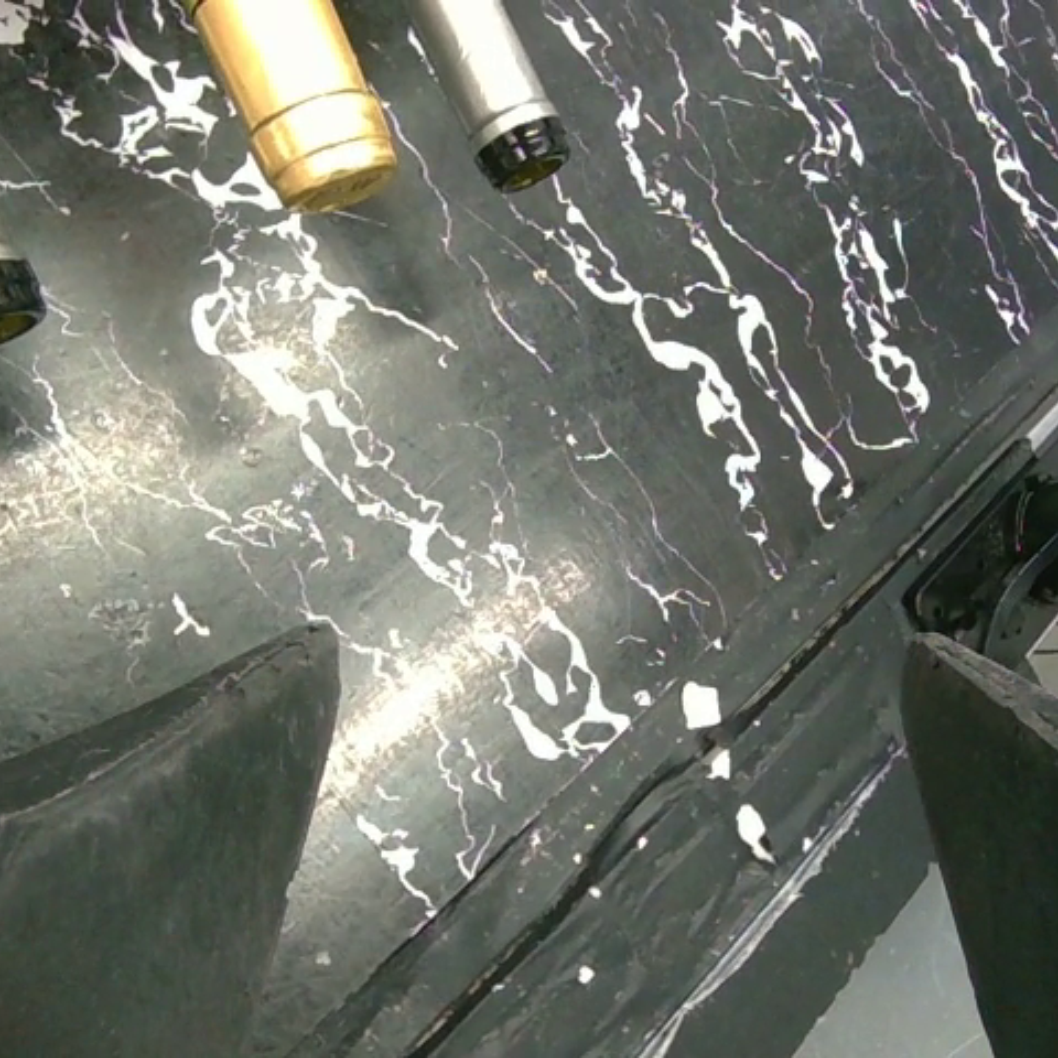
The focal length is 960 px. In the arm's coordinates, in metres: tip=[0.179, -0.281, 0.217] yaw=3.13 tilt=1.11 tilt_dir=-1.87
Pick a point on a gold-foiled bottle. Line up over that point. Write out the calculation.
Gold-foiled bottle: pixel (281, 54)
Spot straight below the gripper: (325, 671)
Offset right in the image: about -0.047 m
Offset up in the image: about 0.122 m
Image right, in the arm's axes = (cos(yaw), sin(yaw)) = (cos(3.13), sin(3.13)) = (-1.000, 0.012)
Image up, in the arm's axes = (-sin(yaw), cos(yaw)) = (-0.012, -1.000)
Move = offset right * image right + offset up * image up = -0.047 * (-1.000, 0.012) + 0.122 * (-0.012, -1.000) = (0.046, -0.123) m
Target = tip + move = (0.179, -0.281) + (0.046, -0.123) = (0.225, -0.404) m
Length of the move = sqrt(0.046^2 + (-0.123)^2) = 0.131 m
Already lined up (within 0.02 m)? 0.131 >= 0.02, so no
